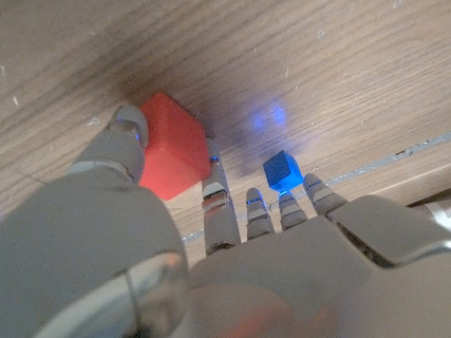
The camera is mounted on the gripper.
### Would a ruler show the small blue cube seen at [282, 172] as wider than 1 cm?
Yes.

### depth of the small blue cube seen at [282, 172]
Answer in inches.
Looks like 8.2 in.

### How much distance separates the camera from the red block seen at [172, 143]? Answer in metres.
0.125 m.

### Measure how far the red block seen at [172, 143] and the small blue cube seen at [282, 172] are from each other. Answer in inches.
Looks like 4.3 in.

